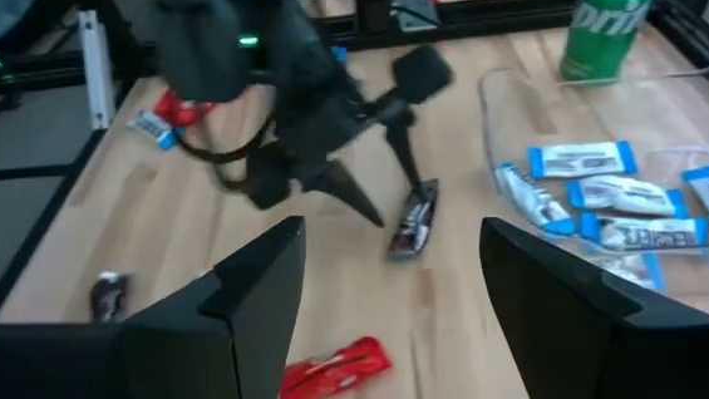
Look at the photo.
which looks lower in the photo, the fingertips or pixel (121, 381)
Pixel (121, 381) is lower in the photo.
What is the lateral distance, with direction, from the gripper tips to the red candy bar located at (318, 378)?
Looks like 4.2 cm left.
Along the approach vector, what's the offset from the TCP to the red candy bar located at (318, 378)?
The red candy bar located at (318, 378): 11.2 cm.
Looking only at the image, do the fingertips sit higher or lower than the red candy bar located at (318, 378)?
In the image, the fingertips appear higher than the red candy bar located at (318, 378).
